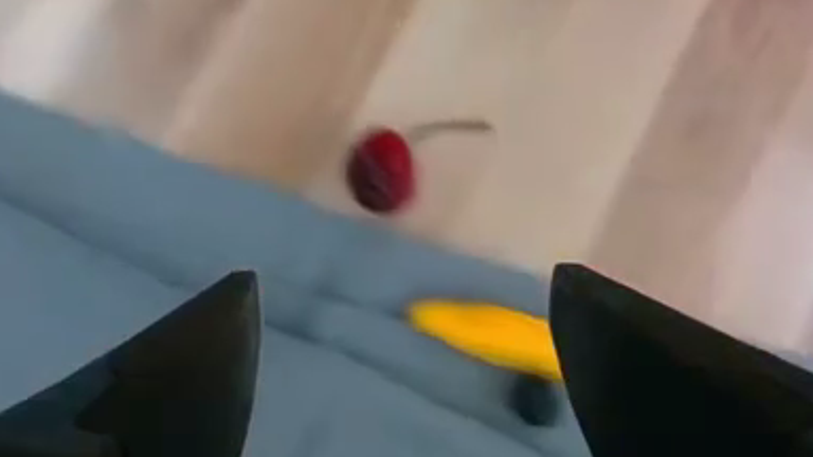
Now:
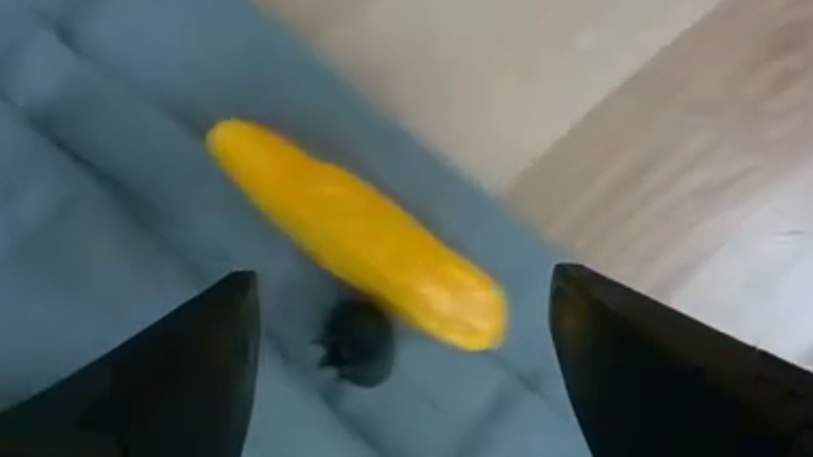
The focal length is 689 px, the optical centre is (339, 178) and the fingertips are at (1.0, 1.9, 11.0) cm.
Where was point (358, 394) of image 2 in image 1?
[545, 434]
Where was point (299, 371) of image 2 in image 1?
[505, 431]
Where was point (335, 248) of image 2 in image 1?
[508, 352]
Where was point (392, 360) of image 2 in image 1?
[558, 412]
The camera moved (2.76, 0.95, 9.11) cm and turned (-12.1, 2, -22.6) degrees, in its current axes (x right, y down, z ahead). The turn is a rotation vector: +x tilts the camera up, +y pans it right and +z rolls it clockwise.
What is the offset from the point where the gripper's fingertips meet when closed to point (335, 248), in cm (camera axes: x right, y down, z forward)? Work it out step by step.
Match in image 1: (508, 352)
Lens distortion: small
Corrected for the turn = (508, 352) rotated by (12.1, -2, 22.6) degrees = (429, 250)
Parallax in x = 429 - 335 = 94 px
Pixels from centre = 429 - 339 = 90 px
Depth = (focal length * move right - pixels from centre * move ahead) / parallax = (689 * 2.76 - 90 * 9.11) / 94 = (1901.64 - 819.9) / 94 = 1081.74 / 94 = 11.5 cm
Right of the camera = (x - centre x) * depth / focal length = (335 - 339) * 11.5 / 689 = -0.1 cm
Down from the camera = (y - centre y) * depth / focal length = (248 - 178) * 11.5 / 689 = 1.2 cm
Offset = (right, down, depth) - fingertips = (-0.1, 1.2, 11.5) - (1.0, 1.9, 11.0) = (-1.1, -0.7, 0.5) cm
Between the fingers? maybe
